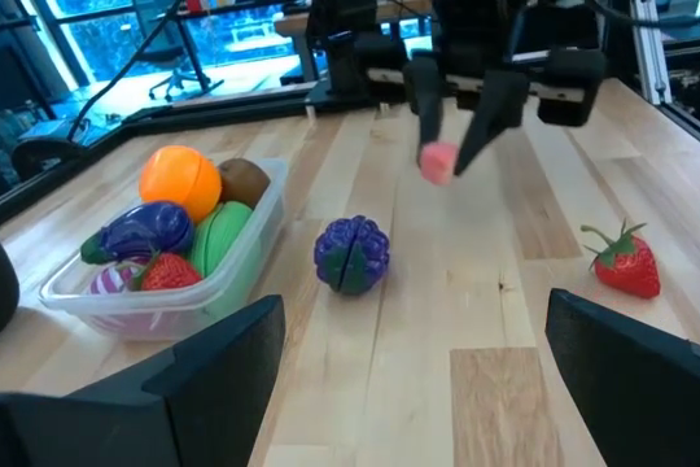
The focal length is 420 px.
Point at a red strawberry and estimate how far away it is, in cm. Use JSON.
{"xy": [169, 273], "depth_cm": 23.8}
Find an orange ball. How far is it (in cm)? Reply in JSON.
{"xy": [180, 175], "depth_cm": 27.9}
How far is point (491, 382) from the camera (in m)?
0.213
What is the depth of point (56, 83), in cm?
378.4
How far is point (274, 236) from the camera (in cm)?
34.7
